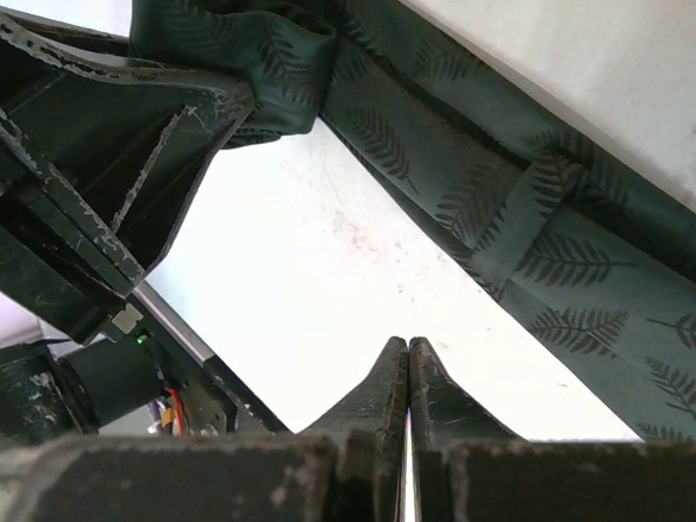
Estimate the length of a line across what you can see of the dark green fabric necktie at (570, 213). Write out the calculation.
True size ≈ 6.1 cm
Edges: (503, 306), (612, 157)
Size in pixels = √((612 - 503)² + (306 - 157)²) = 185 px
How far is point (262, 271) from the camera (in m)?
0.29
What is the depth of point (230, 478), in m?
0.03
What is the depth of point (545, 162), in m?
0.15
